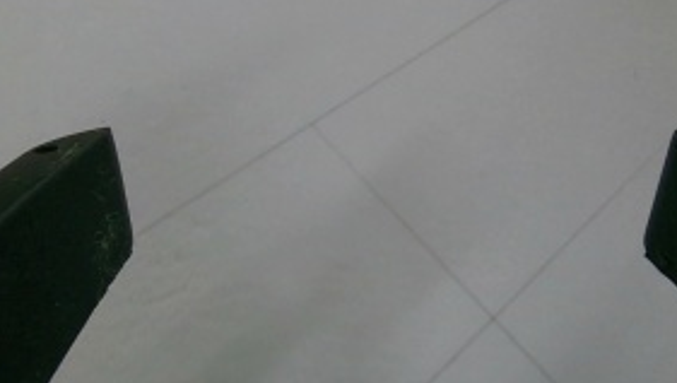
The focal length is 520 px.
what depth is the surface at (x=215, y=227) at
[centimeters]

Approximately 17.3 cm

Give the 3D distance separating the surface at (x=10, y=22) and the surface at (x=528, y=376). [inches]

Approximately 8.8 in

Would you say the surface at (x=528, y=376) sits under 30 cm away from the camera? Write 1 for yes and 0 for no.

1

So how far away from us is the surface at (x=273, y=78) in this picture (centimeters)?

Approximately 20.2 cm

